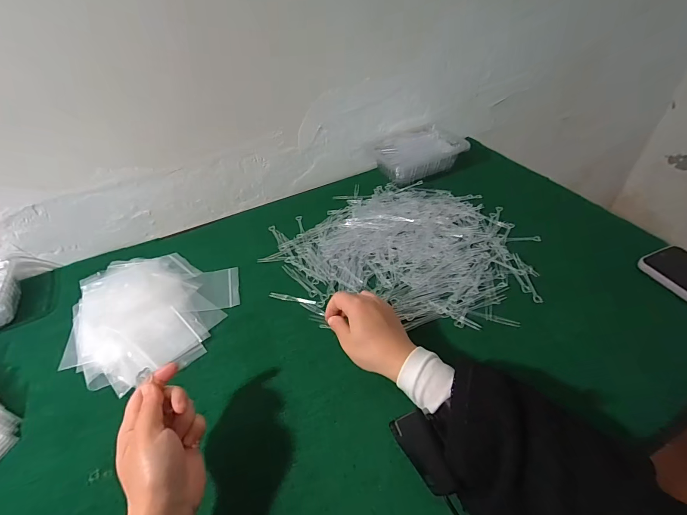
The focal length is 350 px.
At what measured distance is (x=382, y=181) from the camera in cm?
69.8

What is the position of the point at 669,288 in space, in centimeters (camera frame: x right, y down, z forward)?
(43.0, 4.1, 45.7)

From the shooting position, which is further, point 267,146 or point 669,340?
point 267,146

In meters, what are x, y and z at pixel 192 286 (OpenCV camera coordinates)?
(-0.230, 0.044, 0.528)

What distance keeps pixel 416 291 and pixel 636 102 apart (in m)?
1.35

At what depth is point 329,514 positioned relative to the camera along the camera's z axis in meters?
0.32

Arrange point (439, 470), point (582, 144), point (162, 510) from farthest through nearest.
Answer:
point (582, 144)
point (439, 470)
point (162, 510)

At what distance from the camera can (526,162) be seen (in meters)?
1.02

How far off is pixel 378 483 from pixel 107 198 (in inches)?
22.70

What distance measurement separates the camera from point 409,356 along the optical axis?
0.35 metres

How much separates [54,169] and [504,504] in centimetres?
70.8

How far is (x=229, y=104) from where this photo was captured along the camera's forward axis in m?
0.57

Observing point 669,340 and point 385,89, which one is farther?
point 385,89

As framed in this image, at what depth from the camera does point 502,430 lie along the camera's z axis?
0.944 feet

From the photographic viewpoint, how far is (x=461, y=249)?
1.758ft

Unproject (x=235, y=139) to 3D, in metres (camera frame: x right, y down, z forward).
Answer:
(-0.187, -0.205, 0.600)

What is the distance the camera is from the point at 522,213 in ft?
2.13

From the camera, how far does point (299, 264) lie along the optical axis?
55.3 cm

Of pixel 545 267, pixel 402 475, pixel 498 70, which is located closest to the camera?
pixel 402 475

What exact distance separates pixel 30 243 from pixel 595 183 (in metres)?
1.80

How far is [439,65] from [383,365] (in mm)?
605

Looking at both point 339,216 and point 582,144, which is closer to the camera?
point 339,216

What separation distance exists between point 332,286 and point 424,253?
0.15m
